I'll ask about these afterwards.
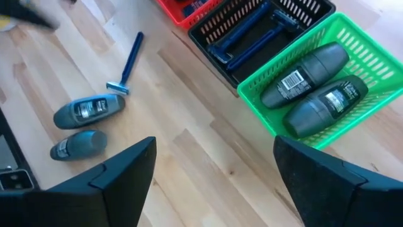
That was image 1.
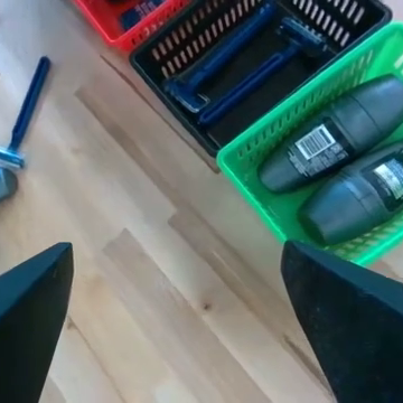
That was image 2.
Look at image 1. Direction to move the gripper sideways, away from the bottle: left.
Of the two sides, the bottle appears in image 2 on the right.
